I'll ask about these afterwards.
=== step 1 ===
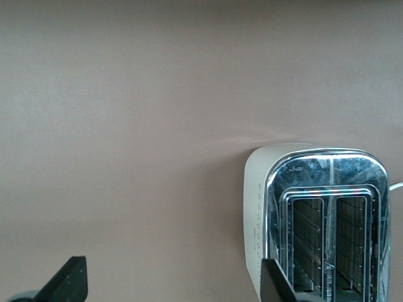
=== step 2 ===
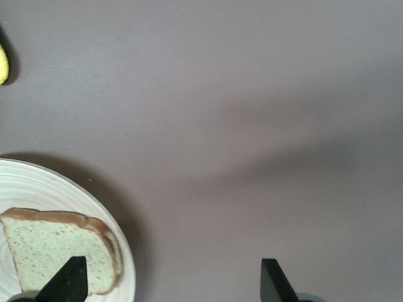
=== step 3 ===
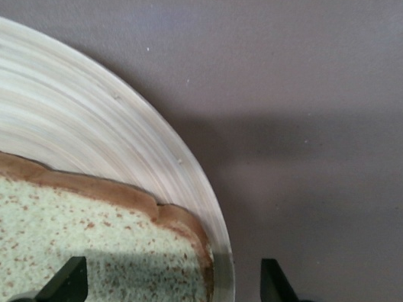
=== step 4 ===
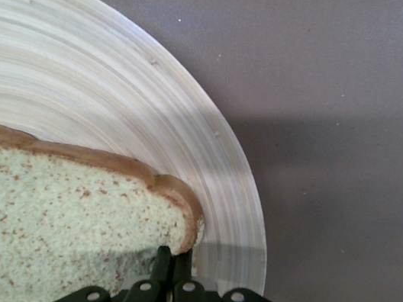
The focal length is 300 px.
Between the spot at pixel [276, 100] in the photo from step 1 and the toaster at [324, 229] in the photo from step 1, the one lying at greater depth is the spot at pixel [276, 100] in the photo from step 1.
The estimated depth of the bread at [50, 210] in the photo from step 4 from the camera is 5.6 in.
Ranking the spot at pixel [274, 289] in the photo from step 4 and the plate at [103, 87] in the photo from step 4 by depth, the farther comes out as the spot at pixel [274, 289] in the photo from step 4.
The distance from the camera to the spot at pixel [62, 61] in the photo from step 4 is 5.5 in.
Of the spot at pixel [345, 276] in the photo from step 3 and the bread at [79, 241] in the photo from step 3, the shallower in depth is the bread at [79, 241] in the photo from step 3.
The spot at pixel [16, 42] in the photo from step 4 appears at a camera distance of 5.4 in.
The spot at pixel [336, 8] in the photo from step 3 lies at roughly 6.7 in from the camera.
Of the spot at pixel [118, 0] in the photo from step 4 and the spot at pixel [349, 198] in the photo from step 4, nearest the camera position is the spot at pixel [118, 0] in the photo from step 4.
